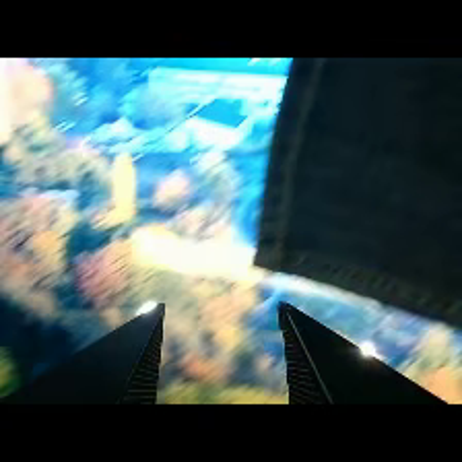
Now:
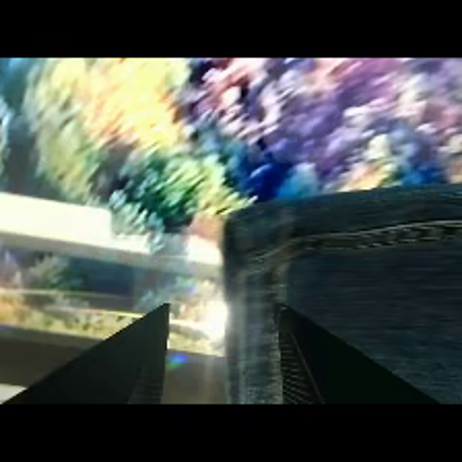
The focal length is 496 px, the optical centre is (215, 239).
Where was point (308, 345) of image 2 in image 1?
on the gripper
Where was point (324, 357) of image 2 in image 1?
on the gripper
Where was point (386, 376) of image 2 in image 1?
on the gripper
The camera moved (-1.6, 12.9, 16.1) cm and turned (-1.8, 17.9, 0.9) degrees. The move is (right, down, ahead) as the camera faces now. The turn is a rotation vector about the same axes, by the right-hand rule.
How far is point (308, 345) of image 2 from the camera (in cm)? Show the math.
Match in image 1: it moves with the camera, so can't triangulate
Depth by eye ≈ 12.5 cm
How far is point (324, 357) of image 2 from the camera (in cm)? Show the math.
Match in image 1: it moves with the camera, so can't triangulate
Depth by eye ≈ 11.7 cm
